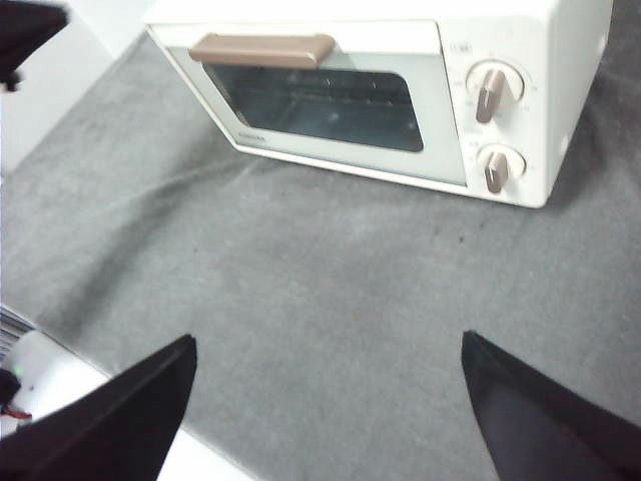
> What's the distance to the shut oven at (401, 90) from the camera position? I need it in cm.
34.2 centimeters
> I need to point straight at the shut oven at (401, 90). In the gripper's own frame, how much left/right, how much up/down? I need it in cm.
Right by 5.5 centimeters, up by 5.3 centimeters
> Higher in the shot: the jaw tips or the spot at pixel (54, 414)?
The jaw tips
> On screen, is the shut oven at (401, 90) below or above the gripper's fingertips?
Above
